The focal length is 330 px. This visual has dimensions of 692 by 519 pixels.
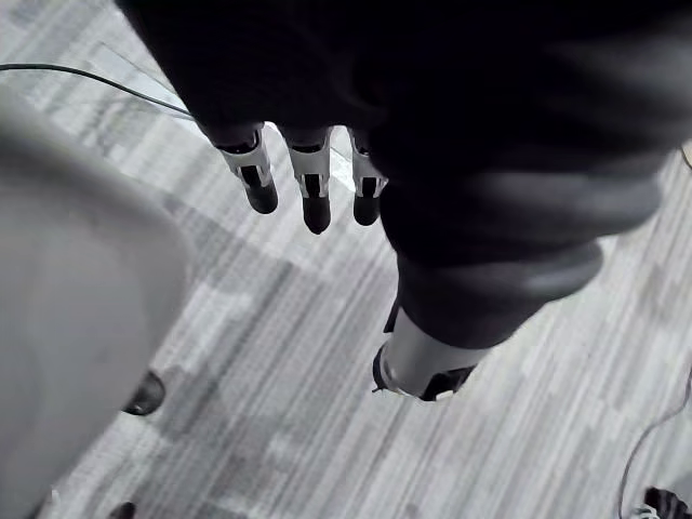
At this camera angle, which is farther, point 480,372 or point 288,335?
point 480,372

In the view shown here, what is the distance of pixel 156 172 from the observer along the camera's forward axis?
52.4 centimetres

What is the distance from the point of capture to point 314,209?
16.9cm

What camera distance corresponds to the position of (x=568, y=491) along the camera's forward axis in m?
0.850

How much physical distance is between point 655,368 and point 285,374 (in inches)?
43.32

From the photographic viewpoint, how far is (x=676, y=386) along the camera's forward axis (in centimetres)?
101.0

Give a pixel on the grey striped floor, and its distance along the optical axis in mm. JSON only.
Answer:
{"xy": [269, 356], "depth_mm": 588}

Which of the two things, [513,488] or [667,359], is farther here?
[667,359]

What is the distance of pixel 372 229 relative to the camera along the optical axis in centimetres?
65.8

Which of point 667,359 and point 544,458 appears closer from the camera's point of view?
point 544,458

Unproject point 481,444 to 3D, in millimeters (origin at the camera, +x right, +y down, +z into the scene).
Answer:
(294, 402, 752)

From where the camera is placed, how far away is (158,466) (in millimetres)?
526

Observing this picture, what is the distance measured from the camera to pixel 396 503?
2.212 feet

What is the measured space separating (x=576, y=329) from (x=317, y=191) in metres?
0.939

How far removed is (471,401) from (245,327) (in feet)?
1.730

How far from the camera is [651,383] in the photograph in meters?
0.966

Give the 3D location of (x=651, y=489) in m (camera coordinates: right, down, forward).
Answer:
(0.894, 0.656, 0.959)

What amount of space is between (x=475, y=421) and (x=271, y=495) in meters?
0.456
